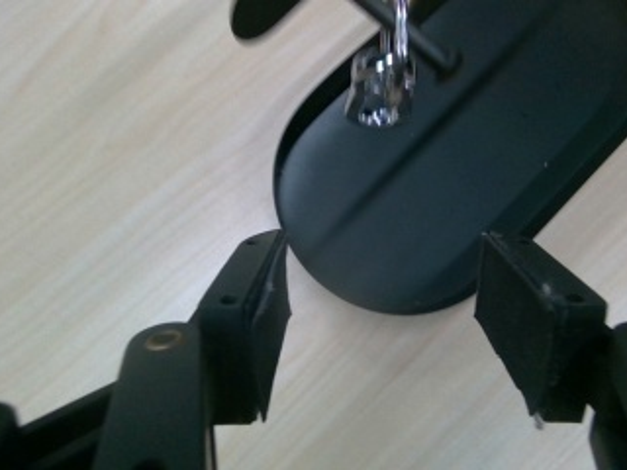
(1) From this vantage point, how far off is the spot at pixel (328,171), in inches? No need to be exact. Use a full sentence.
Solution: The spot at pixel (328,171) appears at a camera distance of 11 inches.
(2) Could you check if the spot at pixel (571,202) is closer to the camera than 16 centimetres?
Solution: no
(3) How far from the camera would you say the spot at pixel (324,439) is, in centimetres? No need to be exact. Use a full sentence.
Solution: The range from the camera to the spot at pixel (324,439) is 25 centimetres.
